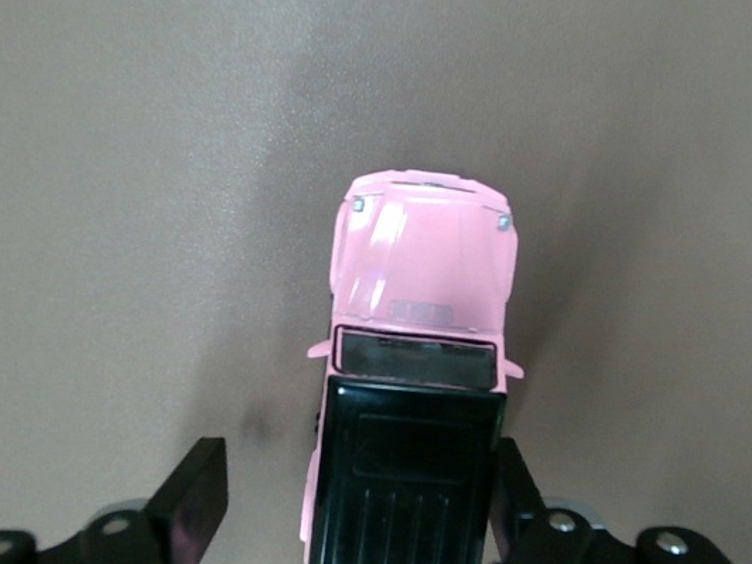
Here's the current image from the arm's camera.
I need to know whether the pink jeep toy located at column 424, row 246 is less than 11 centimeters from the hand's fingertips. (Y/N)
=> Y
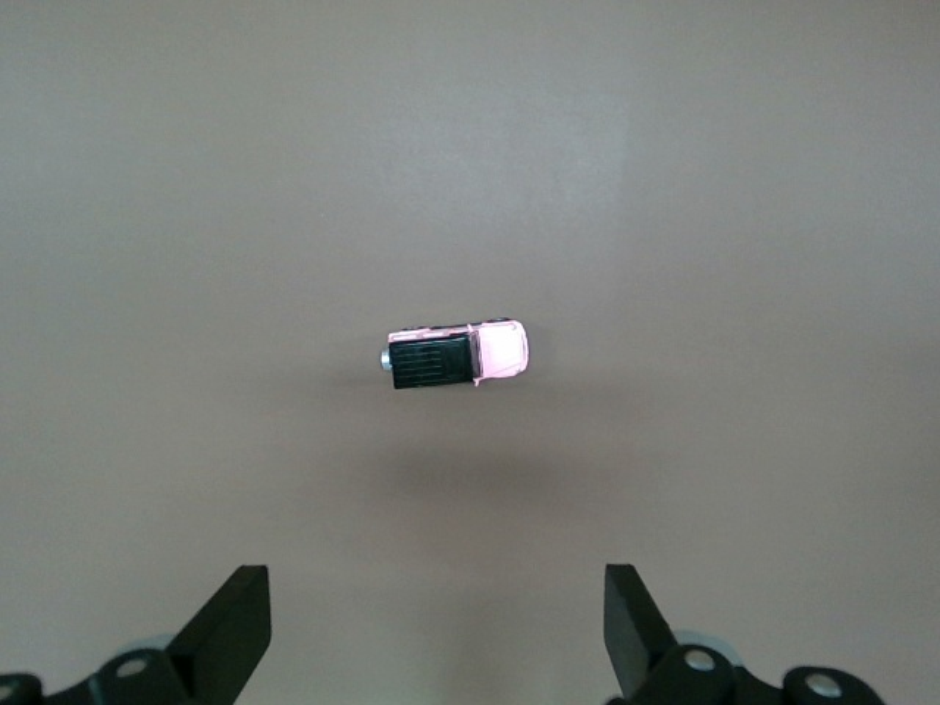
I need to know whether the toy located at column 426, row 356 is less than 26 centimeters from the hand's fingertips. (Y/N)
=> N
